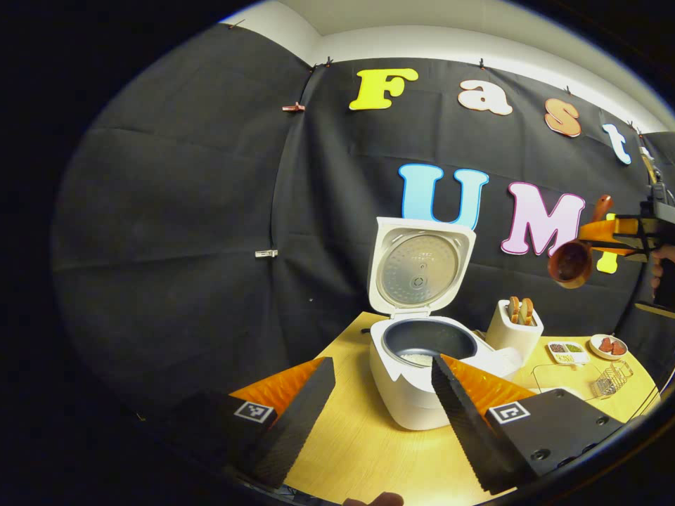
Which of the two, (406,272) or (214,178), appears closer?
(406,272)

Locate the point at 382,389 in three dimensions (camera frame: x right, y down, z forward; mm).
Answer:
(72, 299, 353)

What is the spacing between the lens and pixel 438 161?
0.703 meters

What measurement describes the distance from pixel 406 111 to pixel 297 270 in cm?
88.0

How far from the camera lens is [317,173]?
0.864 m

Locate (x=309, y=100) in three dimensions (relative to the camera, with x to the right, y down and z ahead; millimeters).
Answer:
(-177, -796, 820)

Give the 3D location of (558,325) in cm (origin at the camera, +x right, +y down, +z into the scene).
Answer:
(85.2, 33.5, 51.6)

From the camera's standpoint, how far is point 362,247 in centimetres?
84.4

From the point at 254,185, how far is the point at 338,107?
51.5cm

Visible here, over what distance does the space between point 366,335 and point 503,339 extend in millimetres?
424

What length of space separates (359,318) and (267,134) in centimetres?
90.4

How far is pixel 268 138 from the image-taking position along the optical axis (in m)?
0.781

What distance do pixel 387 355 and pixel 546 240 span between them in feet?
2.453

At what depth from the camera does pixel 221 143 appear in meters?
0.607

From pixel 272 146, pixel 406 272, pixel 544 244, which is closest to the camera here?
pixel 406 272

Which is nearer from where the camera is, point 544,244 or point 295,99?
point 544,244

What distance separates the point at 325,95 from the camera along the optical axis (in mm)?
795

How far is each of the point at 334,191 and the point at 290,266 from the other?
1.303ft

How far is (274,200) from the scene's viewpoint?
899 millimetres

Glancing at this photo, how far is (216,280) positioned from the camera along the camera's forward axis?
70.7 centimetres

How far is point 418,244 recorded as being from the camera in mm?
453

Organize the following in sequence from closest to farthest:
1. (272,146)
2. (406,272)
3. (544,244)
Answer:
(406,272) < (544,244) < (272,146)

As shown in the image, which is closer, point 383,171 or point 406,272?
point 406,272
